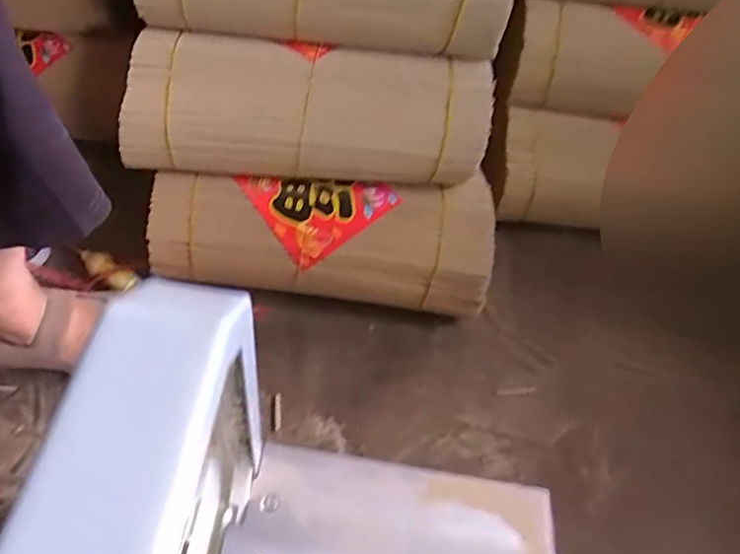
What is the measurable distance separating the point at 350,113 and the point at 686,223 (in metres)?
0.40

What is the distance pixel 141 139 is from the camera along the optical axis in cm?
46.1

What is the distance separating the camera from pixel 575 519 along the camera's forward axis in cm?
49.4

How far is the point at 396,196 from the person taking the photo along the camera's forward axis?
52.8 cm

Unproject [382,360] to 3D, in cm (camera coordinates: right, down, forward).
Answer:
(1.0, 7.8, 54.5)

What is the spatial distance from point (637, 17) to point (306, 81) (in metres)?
0.39

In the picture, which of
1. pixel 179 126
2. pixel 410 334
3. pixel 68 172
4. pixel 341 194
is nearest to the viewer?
pixel 68 172

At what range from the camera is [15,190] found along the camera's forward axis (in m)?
0.32

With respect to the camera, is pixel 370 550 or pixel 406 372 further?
pixel 406 372

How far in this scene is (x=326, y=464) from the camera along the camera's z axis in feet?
1.03

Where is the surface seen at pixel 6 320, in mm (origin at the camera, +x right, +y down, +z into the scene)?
(-294, 36, 431)

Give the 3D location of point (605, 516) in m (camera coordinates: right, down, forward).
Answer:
(0.191, 0.194, 0.494)

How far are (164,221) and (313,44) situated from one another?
211 mm

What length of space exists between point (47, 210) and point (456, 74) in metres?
0.35

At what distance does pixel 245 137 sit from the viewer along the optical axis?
46.8 centimetres

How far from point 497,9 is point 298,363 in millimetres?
367

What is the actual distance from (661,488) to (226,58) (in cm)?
52.5

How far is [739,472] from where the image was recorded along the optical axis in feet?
1.94

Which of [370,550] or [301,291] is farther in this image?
[301,291]

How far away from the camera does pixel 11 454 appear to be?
1.507ft

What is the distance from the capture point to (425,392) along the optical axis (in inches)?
20.88

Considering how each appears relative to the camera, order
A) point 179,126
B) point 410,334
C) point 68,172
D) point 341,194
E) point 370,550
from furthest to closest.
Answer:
point 410,334, point 341,194, point 179,126, point 68,172, point 370,550

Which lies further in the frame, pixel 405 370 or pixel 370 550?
pixel 405 370
